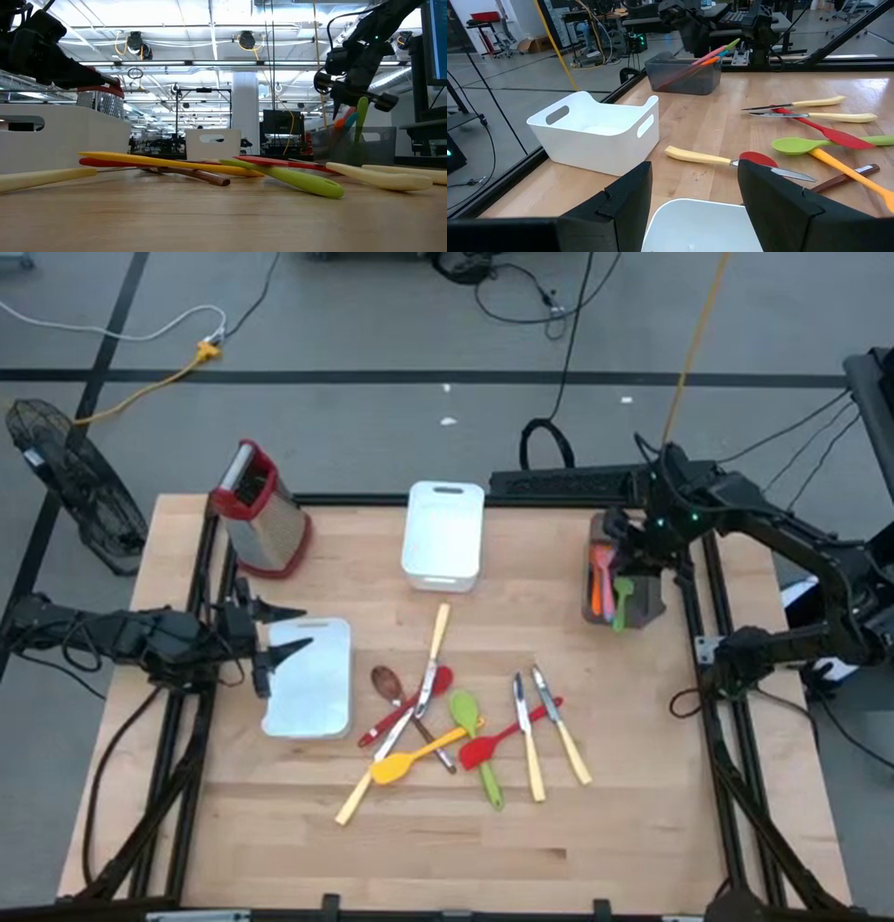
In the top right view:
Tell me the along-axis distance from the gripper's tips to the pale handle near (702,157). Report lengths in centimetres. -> 20.6 centimeters
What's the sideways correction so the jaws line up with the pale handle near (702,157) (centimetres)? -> right: 3.4 centimeters
